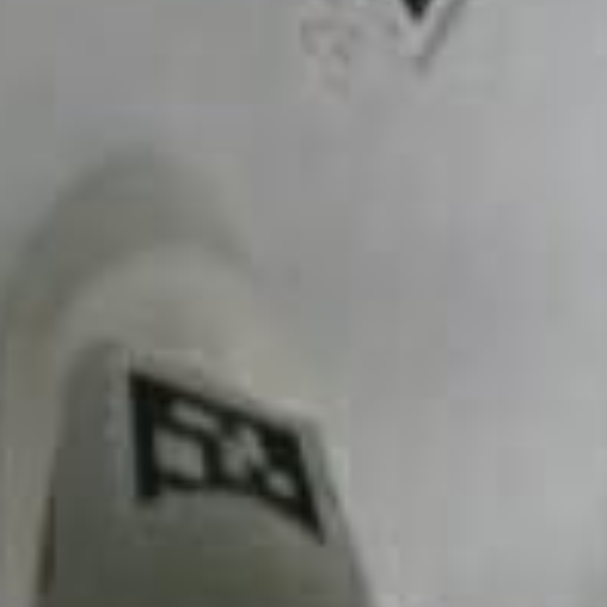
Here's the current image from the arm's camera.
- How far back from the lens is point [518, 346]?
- About 17.2 centimeters
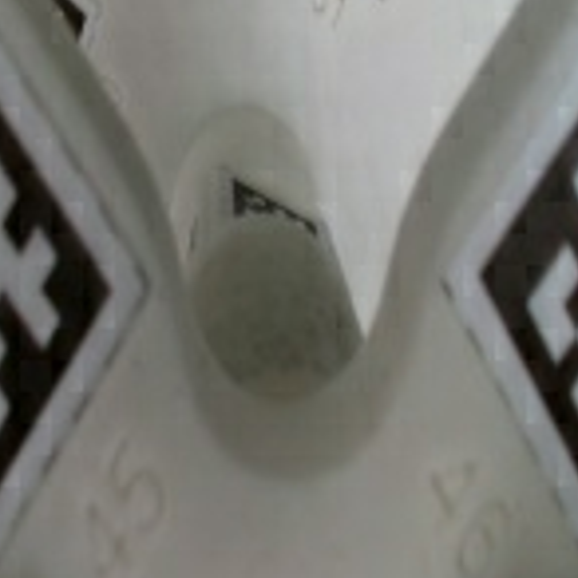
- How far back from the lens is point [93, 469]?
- About 6.3 centimeters
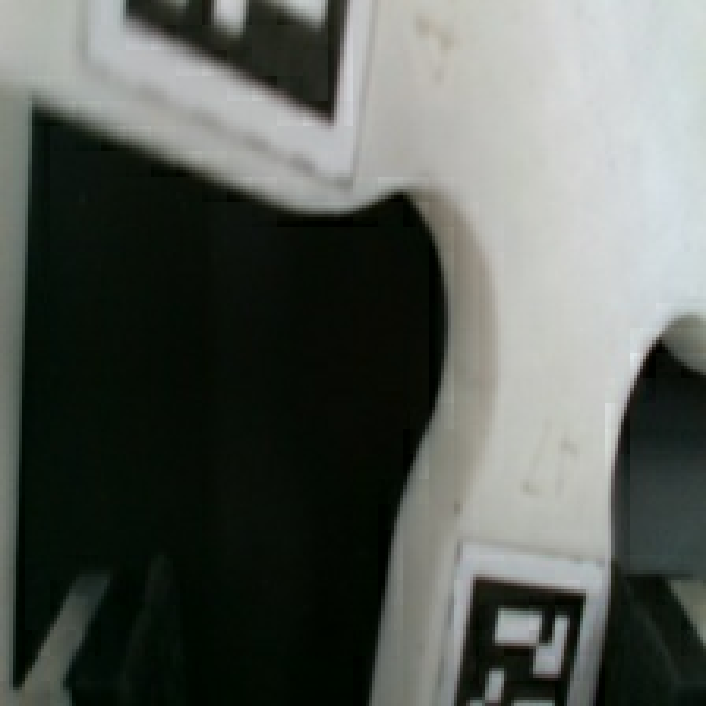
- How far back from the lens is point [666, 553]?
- About 10.3 centimeters
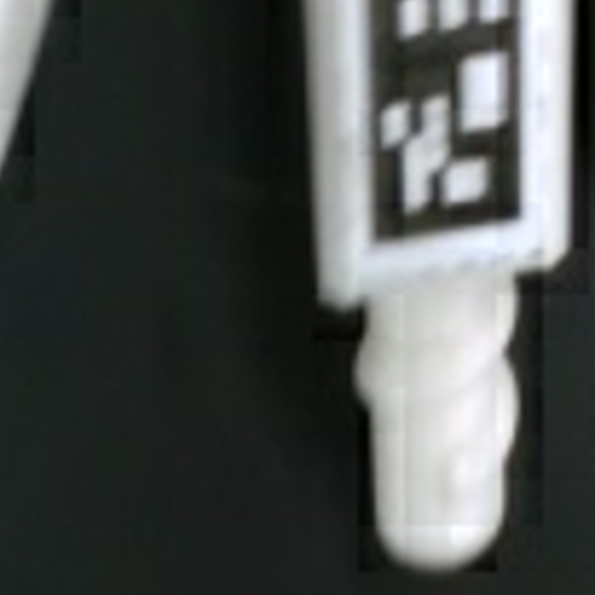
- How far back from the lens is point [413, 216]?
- About 11.6 centimeters
